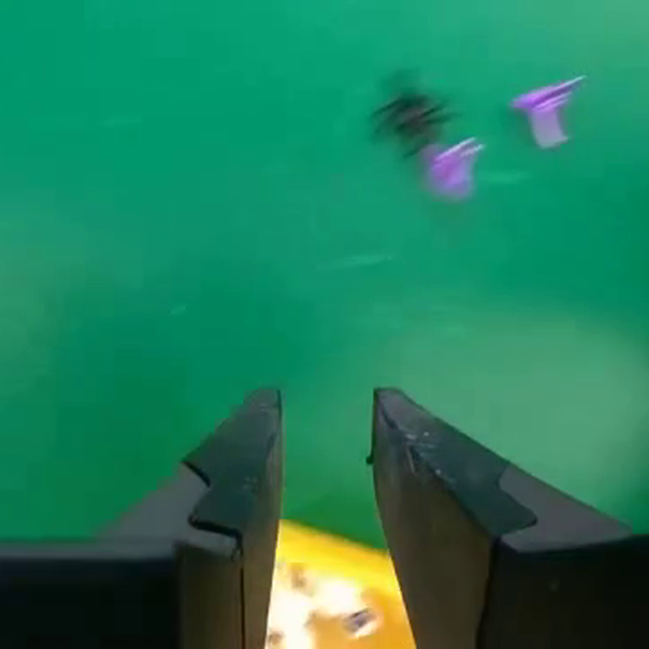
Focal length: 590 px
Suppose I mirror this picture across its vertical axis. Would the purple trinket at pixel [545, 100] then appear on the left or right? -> left
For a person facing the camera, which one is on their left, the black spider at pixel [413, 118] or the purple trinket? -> the purple trinket
